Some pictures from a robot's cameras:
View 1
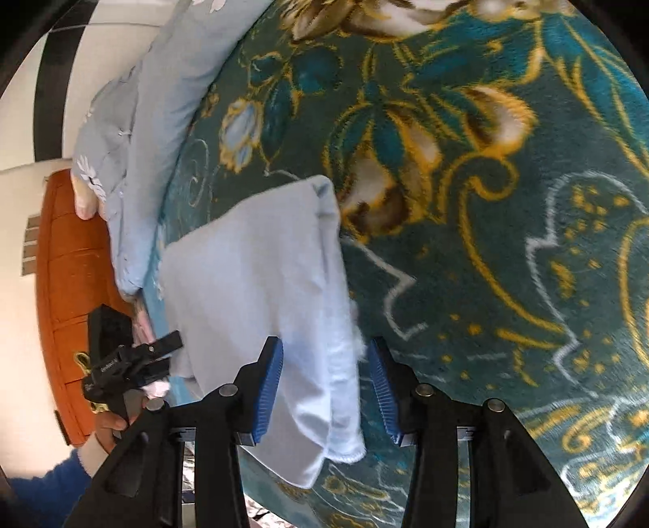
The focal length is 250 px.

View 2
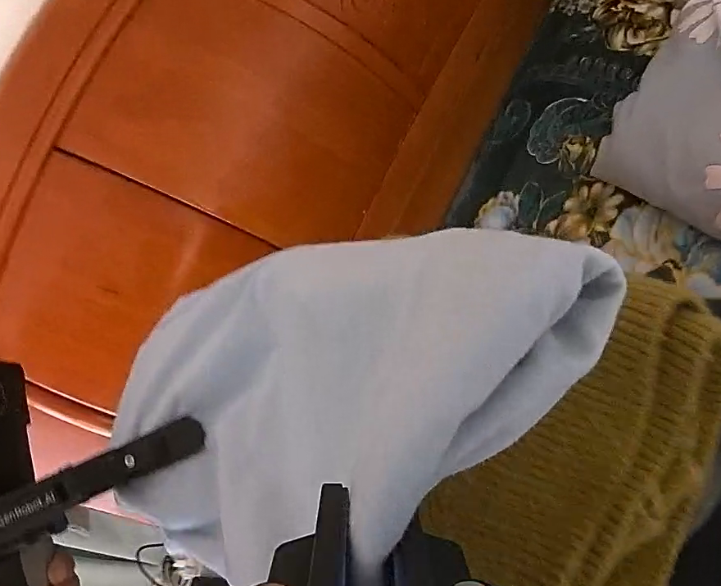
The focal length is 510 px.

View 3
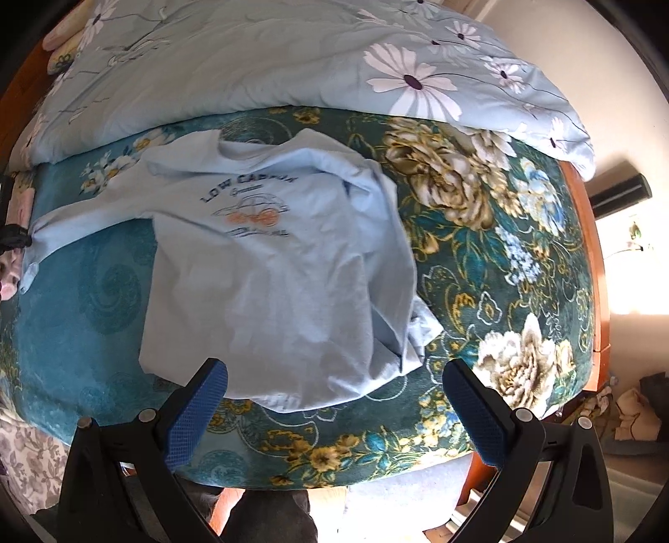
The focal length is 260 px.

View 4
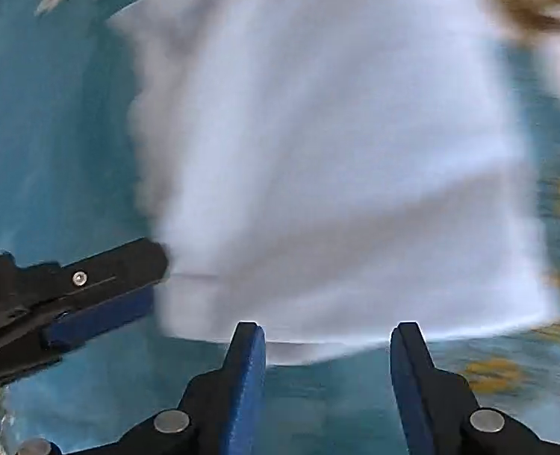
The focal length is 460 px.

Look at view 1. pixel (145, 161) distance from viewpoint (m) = 0.237
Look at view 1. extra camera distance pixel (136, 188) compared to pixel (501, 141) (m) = 0.210
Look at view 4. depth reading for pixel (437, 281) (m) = 0.175
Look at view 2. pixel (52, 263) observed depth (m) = 0.497
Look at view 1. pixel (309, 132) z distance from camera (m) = 0.123
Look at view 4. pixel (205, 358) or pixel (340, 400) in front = pixel (340, 400)
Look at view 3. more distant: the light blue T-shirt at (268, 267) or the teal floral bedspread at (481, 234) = teal floral bedspread
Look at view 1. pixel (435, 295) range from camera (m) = 0.095
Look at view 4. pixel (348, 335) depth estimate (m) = 0.195
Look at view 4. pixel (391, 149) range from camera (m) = 0.184
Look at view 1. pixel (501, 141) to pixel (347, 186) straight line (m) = 0.074
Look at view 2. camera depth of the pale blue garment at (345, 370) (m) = 0.121
